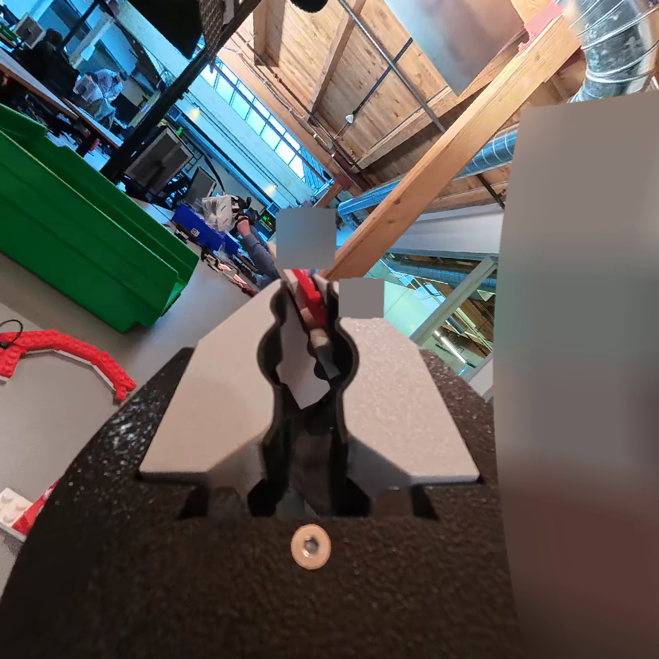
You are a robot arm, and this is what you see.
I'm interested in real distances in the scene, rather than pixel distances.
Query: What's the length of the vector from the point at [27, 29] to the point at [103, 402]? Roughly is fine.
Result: 636 cm
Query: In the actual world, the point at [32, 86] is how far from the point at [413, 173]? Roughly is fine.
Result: 241 cm
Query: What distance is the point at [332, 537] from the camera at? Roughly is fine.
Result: 5 cm
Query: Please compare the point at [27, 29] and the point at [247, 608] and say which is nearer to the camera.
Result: the point at [247, 608]
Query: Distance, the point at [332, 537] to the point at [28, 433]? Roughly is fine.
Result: 24 cm
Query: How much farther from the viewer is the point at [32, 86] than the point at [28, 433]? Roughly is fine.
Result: 168 cm
